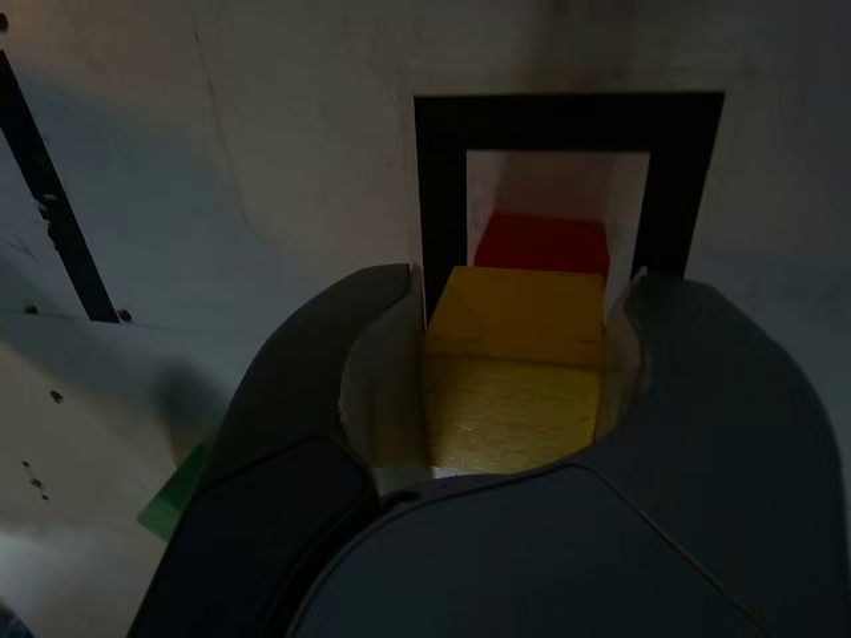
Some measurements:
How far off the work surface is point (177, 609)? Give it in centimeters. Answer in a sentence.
It's 16 cm up.
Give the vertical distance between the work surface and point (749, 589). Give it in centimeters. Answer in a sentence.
Its height is 15 cm.
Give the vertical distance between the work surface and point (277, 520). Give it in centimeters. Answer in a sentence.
It's 15 cm up.
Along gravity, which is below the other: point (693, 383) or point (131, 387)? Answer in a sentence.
It's point (131, 387).
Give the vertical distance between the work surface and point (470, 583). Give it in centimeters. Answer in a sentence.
It's 15 cm up.
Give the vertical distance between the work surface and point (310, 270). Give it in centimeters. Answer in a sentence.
Its height is 0 cm.
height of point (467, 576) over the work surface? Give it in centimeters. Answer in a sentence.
It's 15 cm up.
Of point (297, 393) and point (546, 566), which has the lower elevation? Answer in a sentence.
It's point (297, 393).
